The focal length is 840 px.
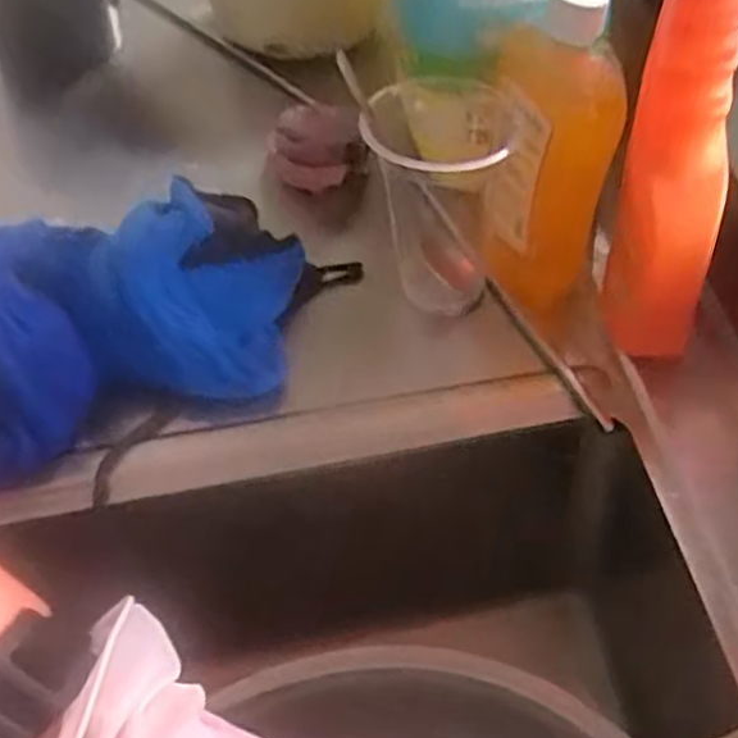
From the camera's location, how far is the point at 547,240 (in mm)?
559

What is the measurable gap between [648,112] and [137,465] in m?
0.323

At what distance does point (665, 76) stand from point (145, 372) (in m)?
0.315

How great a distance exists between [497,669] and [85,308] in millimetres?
316

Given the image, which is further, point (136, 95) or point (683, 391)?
point (136, 95)

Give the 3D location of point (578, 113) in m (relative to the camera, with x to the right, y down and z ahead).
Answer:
(0.113, -0.135, 0.459)

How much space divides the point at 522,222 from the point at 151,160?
14.62 inches

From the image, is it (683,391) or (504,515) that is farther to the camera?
(504,515)

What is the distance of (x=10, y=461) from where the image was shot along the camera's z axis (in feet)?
1.550

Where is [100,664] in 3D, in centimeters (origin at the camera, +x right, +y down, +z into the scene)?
(-10.6, 11.9, 34.3)

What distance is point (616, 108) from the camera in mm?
442

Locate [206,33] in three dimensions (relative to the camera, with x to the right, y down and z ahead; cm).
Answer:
(-13.2, -28.1, 79.7)

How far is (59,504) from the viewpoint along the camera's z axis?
18.42 inches

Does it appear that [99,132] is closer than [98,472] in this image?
No

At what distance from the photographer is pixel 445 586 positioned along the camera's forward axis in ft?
2.068

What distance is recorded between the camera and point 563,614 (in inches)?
24.25

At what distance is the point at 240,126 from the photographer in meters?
0.740

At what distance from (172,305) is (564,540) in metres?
0.297

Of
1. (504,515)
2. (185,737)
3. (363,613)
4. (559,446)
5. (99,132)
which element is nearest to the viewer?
(185,737)

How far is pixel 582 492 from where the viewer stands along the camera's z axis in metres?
0.543

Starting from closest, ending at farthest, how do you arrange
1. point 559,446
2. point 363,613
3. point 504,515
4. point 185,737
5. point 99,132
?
point 185,737 → point 559,446 → point 504,515 → point 363,613 → point 99,132

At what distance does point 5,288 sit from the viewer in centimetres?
50.0

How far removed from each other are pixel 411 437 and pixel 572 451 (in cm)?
11.8
